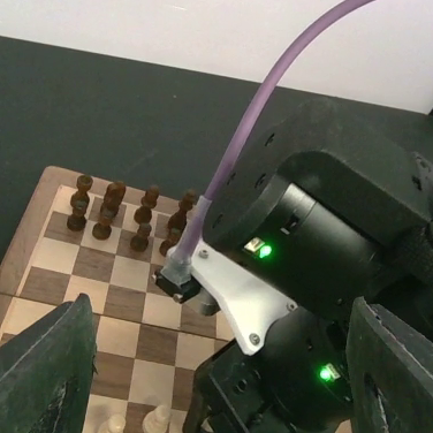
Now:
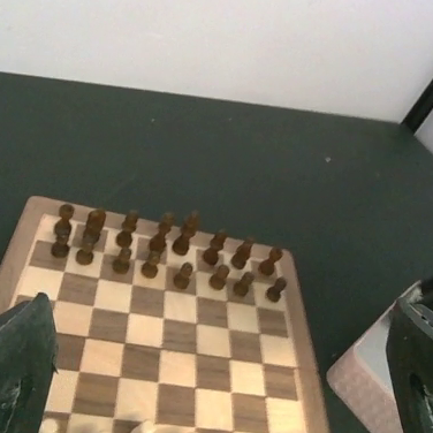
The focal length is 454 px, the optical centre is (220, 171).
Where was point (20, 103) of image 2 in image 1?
[39, 71]
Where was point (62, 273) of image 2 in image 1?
[78, 247]
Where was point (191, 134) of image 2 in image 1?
[214, 112]
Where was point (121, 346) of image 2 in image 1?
[137, 325]
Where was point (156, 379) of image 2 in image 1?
[172, 362]
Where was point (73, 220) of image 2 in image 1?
[90, 192]
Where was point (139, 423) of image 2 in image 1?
[154, 407]
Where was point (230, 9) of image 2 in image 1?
out of view
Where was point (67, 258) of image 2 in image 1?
[83, 232]
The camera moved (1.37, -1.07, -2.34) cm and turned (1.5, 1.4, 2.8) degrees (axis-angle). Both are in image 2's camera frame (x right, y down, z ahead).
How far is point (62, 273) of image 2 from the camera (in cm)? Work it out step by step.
Same point in image 1: (78, 247)
Lens distortion: small
Without the rotation = (78, 247) rotated by (-1.5, -1.4, -2.8) degrees = (69, 267)
Disparity in x = 69 - 62 = 7 px, too small to triangulate
Estimated depth ≈ 39.4 cm
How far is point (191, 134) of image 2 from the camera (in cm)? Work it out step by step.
Same point in image 1: (214, 112)
Lens distortion: small
Without the rotation = (214, 112) rotated by (-1.5, -1.4, -2.8) degrees = (200, 125)
Disparity in x = 200 - 191 = 9 px, too small to triangulate
Estimated depth ≈ 67.5 cm
